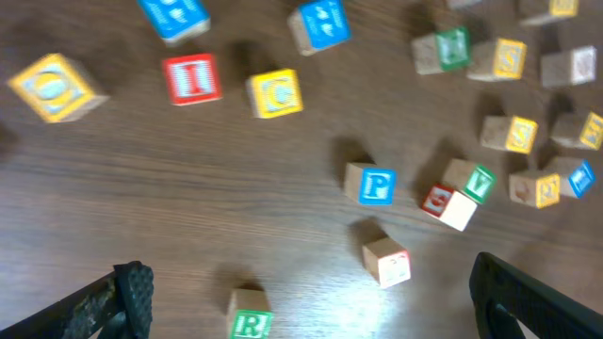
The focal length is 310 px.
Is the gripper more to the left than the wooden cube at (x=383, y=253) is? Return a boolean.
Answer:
True
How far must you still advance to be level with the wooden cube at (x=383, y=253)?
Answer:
14.7 centimetres.
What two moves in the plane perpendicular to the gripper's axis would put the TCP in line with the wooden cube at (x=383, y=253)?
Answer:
7.6 centimetres to the right, then 11.9 centimetres down.
